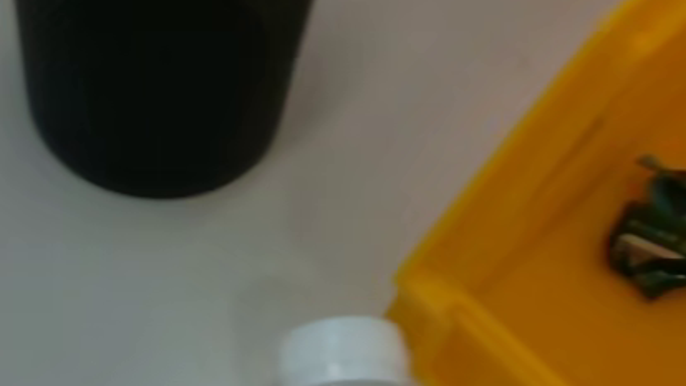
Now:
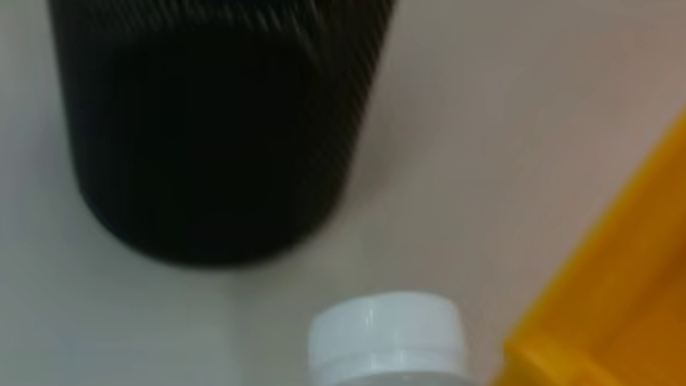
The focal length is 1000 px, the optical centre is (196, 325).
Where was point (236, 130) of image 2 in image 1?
[179, 77]
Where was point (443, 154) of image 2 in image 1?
[367, 105]
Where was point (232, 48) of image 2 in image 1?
[177, 7]
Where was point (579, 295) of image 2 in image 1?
[458, 238]
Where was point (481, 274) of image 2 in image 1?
[392, 215]
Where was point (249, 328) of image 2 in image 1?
[185, 254]
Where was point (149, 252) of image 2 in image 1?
[98, 181]
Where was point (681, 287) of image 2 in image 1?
[564, 235]
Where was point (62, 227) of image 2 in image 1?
[19, 154]
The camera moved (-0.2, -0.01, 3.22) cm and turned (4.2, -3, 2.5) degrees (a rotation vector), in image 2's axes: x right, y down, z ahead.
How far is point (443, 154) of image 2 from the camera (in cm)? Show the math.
In image 1: (367, 105)
Lens distortion: small
Without the rotation = (367, 105) rotated by (-4.2, 3, -2.5) degrees = (411, 171)
Shift in x = 411 - 443 = -32 px
Pixels from centre = 411 - 196 = 215 px
Depth = (focal length · move right - pixels from centre · move ahead) / shift = (1000 · (-0.2) - 215 · 3.22) / (-32) = (-200 - 692.3) / (-32) = -892.3 / (-32) = 27.9 cm
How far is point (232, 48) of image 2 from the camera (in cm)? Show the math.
In image 1: (177, 7)
Lens distortion: small
Without the rotation = (177, 7) rotated by (-4.2, 3, -2.5) degrees = (217, 86)
Shift in y = 86 - 48 = 38 px
Pixels from centre = 86 - 325 = -239 px
Depth = (focal length · move down - pixels from centre · move ahead) / shift = (1000 · (-0.01) - (-239) · 3.22) / 38 = (-10 - (-769.58)) / 38 = 759.58 / 38 = 20.0 cm
